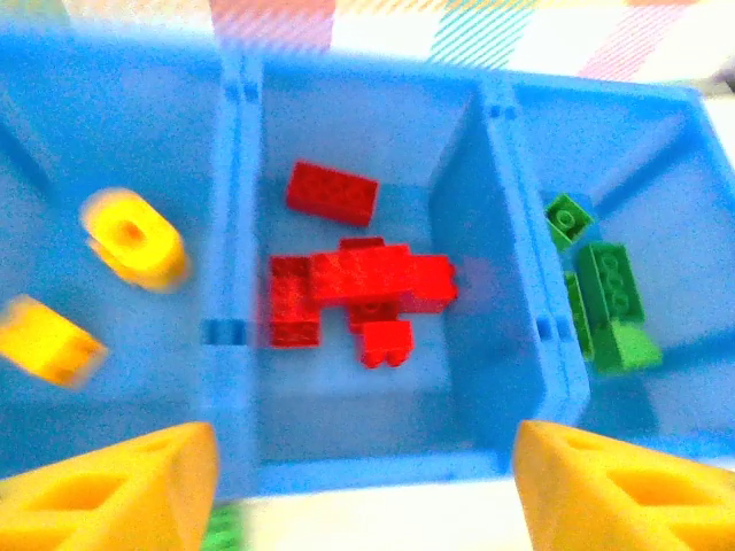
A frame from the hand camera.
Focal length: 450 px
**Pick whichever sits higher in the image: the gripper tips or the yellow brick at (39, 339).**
The yellow brick at (39, 339).

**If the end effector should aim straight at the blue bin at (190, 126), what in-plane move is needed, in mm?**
Left: 106mm and up: 34mm.

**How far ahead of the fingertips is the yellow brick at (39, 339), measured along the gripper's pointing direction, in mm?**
139mm.

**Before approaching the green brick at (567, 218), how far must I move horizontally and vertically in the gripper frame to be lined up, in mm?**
Right: 153mm and down: 35mm.

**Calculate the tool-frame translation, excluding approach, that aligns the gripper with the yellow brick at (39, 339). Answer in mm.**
Left: 178mm and down: 67mm.

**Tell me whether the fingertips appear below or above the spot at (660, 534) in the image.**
Above.

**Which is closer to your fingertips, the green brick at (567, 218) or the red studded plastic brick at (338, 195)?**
The red studded plastic brick.

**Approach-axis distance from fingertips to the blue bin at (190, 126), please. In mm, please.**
224mm.

